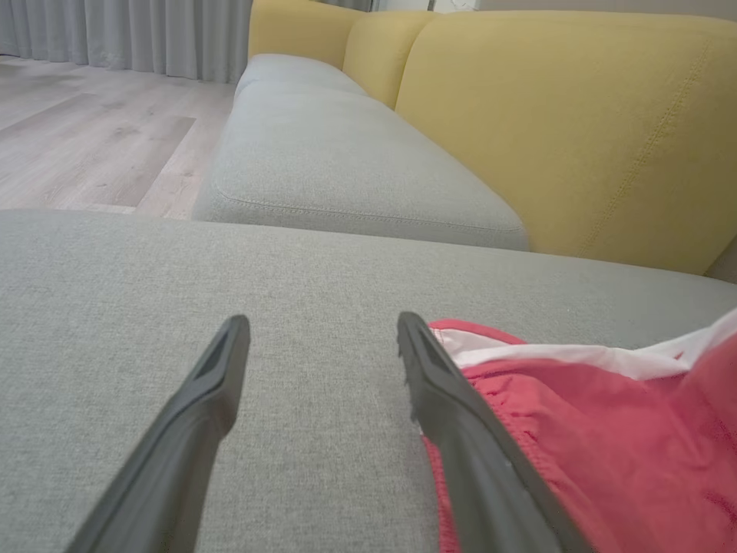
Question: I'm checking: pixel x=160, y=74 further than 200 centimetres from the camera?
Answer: yes

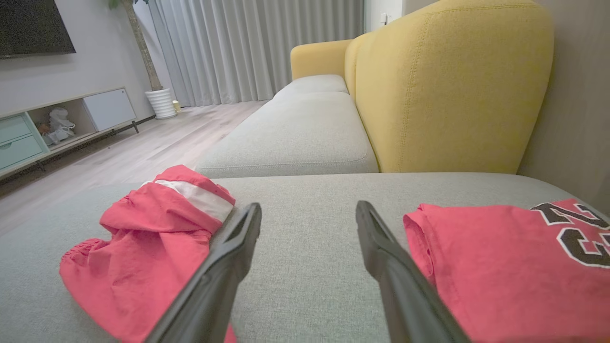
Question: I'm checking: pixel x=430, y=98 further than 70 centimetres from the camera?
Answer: no

